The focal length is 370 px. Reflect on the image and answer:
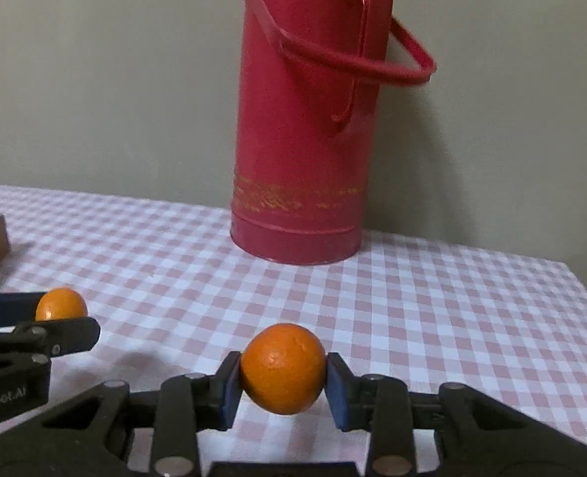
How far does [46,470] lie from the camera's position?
4.2 centimetres

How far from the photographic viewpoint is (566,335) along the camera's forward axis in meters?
0.292

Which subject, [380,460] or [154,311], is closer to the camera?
[380,460]

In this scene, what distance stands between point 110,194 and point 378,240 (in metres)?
0.438

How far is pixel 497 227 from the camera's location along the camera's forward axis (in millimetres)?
465

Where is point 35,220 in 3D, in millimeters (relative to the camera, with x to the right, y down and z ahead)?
(-359, -34, 426)

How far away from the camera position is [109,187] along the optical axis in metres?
0.566

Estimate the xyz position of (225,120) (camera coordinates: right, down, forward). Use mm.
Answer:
(-93, -165, 490)

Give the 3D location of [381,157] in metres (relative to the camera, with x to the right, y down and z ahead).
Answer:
(0.114, -0.107, 0.464)

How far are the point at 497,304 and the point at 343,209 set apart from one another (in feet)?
0.621

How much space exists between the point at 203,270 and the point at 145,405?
0.271 metres

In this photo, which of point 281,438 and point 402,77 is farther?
point 402,77

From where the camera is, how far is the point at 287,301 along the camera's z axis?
316 millimetres

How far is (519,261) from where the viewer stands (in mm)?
438

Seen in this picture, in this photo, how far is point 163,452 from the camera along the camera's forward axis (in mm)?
56

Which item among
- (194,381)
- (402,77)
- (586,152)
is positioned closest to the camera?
(194,381)

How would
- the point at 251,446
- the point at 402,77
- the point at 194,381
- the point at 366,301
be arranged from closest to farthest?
the point at 194,381, the point at 251,446, the point at 402,77, the point at 366,301

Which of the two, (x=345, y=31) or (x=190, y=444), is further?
(x=345, y=31)

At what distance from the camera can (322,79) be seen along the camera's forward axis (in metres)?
0.300

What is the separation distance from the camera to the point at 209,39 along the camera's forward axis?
0.448 meters

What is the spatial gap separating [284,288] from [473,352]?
0.177 meters

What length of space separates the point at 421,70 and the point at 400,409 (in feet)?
0.959

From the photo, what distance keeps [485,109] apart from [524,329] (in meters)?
0.280
